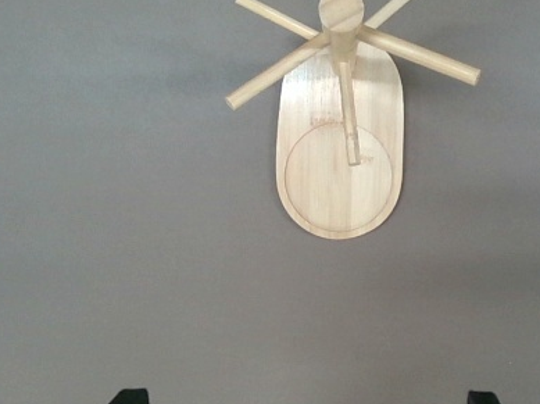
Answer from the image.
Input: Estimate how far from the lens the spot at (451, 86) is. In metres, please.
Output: It's about 0.565 m away.
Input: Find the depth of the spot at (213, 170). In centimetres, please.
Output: 61.3 cm.
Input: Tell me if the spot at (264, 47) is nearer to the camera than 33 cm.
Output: nope
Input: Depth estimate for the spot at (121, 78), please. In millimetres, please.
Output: I'd say 612 mm.
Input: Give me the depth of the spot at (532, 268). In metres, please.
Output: Roughly 0.579 m from the viewpoint.
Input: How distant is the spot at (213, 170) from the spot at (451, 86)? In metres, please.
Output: I get 0.277 m.
